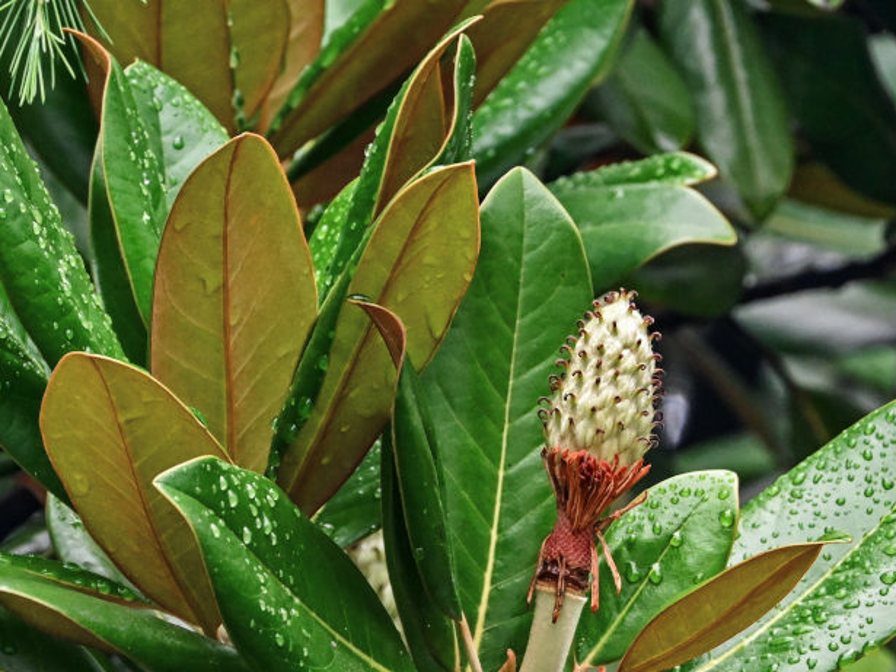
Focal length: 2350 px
Depth of the stem near x=542, y=662 from the viewer (cm)? Format: JSON
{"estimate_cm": 63.4}

The spot at x=150, y=2 or the seed cone near x=598, y=438, which one's closer? Format: JSON
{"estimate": "seed cone near x=598, y=438"}

Estimate the distance between the camera and the spot at x=283, y=266. Use cm. Format: JSON
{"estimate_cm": 62.0}

please estimate depth for the spot at x=174, y=551
Use cm. Format: JSON
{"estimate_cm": 61.0}

